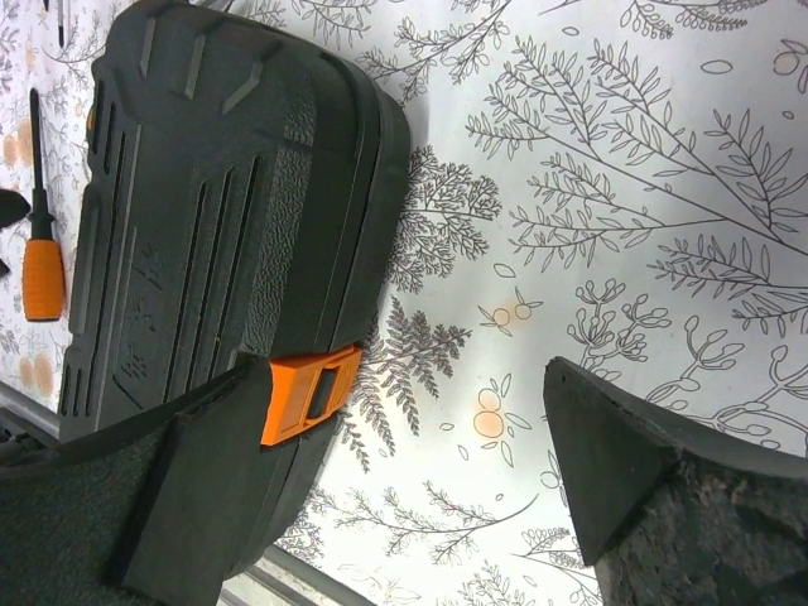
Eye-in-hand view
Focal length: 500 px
1. Determine how far the end effector tips are from the tool case at (248,157). A rough figure will do. Don't use digits.
nine centimetres
2. Is the gripper going to be short of the orange handle at (43,272) even after moving 14 centimetres in the direction it points? Write 1 for yes and 0 for no.
1
3. need to line the fingers up with the orange handle at (43,272), which way, left or right?
left
4. In which direction and by how much should the end effector translate sideways to align with the flipped-out orange latch? A rough figure will do. Don't use digits.
left four centimetres
5. Report the distance the flipped-out orange latch lies ahead of the fingertips along the gripper's heading. A rough figure will do. Don't use digits.
two centimetres
